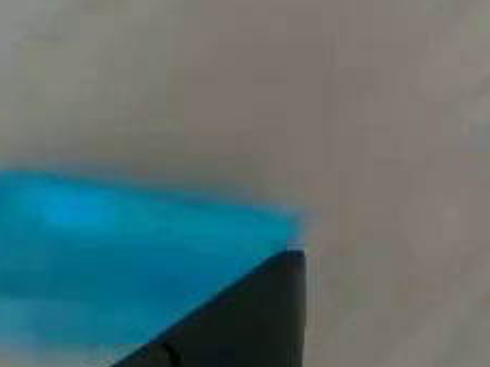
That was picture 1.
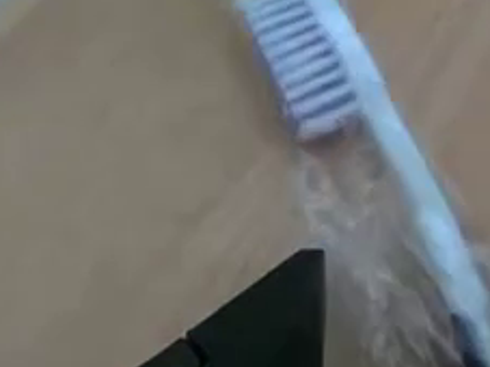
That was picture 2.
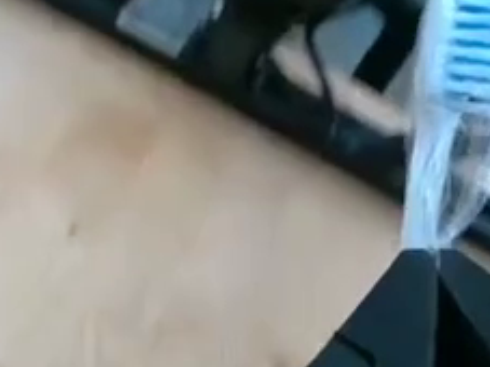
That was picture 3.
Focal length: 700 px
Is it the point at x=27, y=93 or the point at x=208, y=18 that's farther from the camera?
point at x=208, y=18
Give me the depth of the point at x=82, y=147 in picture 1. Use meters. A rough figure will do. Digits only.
0.15
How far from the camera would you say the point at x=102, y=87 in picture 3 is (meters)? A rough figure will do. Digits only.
0.49
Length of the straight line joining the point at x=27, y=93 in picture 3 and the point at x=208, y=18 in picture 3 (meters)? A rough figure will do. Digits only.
0.17
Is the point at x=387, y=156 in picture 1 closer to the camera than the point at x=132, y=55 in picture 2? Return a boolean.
false
